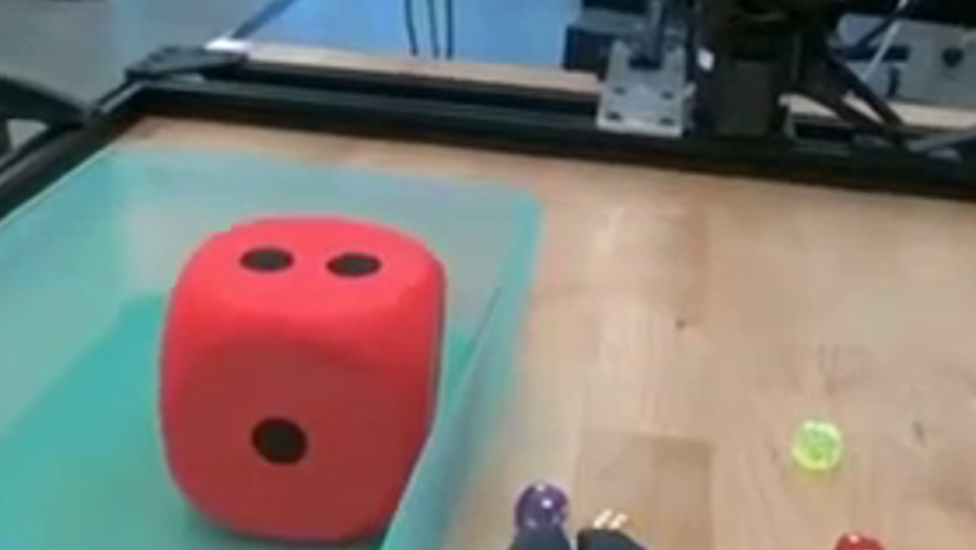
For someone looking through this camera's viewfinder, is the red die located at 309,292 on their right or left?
left
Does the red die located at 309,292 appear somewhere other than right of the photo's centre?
yes
